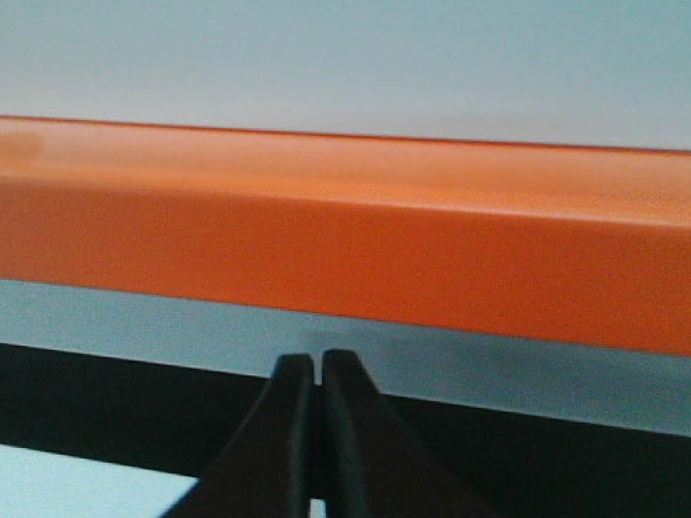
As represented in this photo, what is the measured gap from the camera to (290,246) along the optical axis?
104mm

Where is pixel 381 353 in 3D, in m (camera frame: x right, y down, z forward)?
(0.007, 0.019, 0.135)

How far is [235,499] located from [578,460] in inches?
4.15

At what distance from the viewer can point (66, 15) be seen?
4.55 inches

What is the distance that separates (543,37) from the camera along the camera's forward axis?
100 millimetres

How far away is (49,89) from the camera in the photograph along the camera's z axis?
0.125 metres

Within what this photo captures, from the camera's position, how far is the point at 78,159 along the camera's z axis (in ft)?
0.370

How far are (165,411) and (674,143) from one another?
0.431 feet

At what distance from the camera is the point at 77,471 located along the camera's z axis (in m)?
0.184

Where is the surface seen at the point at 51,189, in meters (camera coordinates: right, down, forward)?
(-0.049, -0.012, 0.109)

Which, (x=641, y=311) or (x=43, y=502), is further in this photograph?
(x=43, y=502)

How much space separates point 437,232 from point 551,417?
0.068m

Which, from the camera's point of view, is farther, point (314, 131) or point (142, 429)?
point (142, 429)

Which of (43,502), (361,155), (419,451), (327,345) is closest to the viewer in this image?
(419,451)

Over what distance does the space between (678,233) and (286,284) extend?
0.184 feet

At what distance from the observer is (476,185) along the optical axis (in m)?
0.098

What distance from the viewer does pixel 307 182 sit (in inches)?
4.00

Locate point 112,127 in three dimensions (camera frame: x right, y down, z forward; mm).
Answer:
(-44, -25, 123)

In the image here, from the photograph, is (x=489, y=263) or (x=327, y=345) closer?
(x=489, y=263)

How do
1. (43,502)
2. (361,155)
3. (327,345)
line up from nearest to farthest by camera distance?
(361,155) < (327,345) < (43,502)

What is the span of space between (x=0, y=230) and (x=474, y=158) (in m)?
0.083

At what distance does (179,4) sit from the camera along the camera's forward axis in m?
0.110

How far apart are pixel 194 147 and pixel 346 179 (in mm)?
31
